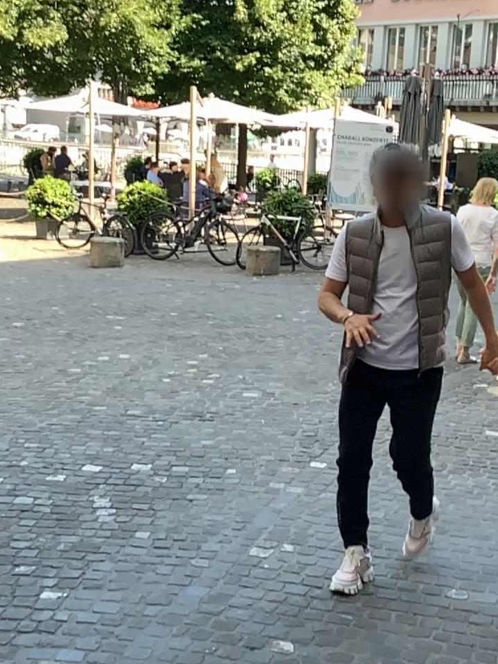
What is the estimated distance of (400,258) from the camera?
13.7 feet

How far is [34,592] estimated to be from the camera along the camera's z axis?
4226 mm

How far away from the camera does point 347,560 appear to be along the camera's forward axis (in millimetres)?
4261

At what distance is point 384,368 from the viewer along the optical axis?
4229 millimetres

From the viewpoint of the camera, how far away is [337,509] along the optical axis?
441cm
